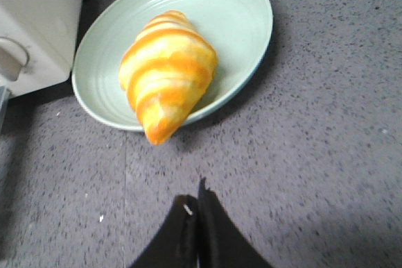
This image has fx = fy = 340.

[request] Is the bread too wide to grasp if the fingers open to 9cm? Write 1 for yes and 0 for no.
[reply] 0
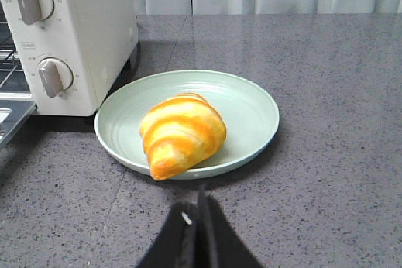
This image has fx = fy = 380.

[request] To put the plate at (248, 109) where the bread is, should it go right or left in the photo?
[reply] Left
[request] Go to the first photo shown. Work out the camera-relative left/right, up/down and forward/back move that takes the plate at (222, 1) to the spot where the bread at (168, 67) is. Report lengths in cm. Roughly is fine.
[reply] 5cm to the left, 8cm down, 9cm back
